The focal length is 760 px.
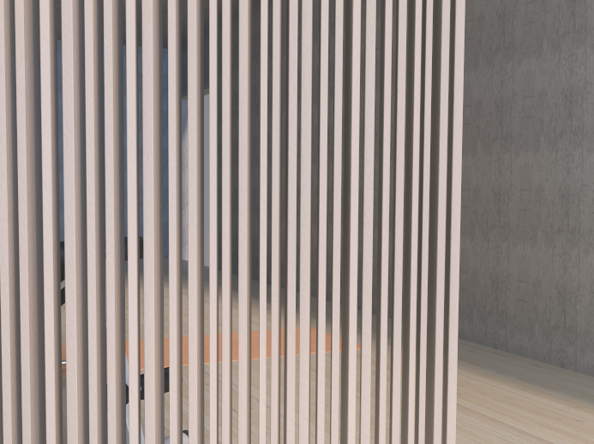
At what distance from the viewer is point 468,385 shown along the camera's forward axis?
360 centimetres

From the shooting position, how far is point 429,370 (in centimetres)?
139

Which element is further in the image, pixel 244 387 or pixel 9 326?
pixel 244 387

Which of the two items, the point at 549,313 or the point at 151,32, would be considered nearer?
the point at 151,32

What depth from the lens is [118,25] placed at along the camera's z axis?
1.10m

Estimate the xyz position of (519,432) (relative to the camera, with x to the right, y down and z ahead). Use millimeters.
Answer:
(838, 799, 2920)

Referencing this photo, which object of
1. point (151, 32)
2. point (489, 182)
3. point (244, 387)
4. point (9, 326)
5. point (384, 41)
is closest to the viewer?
point (9, 326)

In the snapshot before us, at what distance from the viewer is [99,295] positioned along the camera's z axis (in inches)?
43.0

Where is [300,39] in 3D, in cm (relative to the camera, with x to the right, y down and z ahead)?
(3, -157, 659)

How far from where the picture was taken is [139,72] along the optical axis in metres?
9.92

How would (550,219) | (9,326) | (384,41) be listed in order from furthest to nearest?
(550,219), (384,41), (9,326)

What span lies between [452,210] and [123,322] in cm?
60

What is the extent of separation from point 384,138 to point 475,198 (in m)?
3.42

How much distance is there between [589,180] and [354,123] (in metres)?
2.90

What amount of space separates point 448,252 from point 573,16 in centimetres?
297

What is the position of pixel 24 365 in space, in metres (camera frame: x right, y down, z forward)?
(-0.38, 0.20, 1.03)

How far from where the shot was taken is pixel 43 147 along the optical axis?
3.38ft

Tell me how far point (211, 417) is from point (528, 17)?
11.8 feet

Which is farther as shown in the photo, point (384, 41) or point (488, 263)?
point (488, 263)

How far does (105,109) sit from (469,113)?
12.5ft

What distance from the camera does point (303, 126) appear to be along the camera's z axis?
1211 millimetres

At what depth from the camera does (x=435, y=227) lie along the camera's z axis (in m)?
1.35

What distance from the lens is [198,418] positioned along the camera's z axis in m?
1.16
